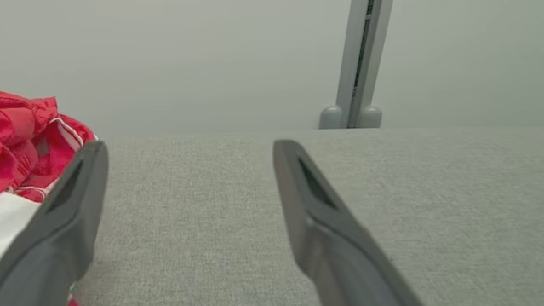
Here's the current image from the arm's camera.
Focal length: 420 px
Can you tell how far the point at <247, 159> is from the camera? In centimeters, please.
38.7 cm
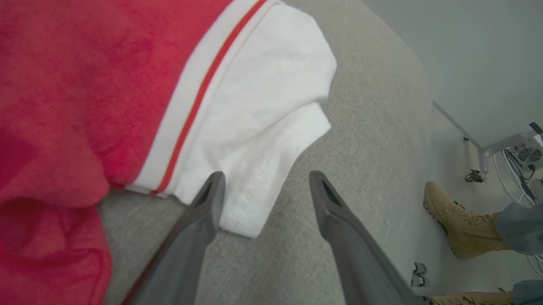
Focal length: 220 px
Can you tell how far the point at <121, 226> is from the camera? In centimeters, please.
8.6 cm
